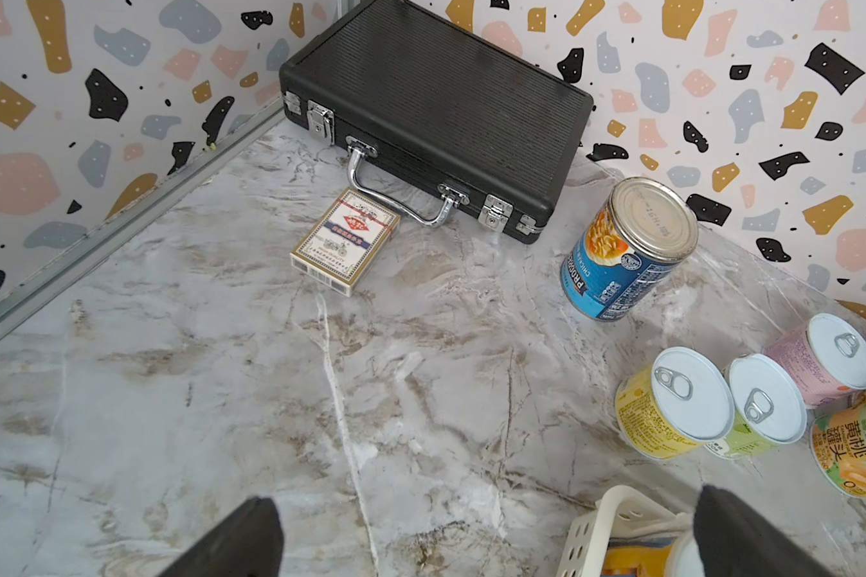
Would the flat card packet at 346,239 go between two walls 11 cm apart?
yes
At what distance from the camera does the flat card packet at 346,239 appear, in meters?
0.389 m
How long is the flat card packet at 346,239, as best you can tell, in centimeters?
8.8 cm
